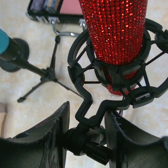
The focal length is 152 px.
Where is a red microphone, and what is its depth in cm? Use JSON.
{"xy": [115, 28], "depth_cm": 8.9}
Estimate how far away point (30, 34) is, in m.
0.468
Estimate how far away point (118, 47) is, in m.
0.103
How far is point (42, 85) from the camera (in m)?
0.415
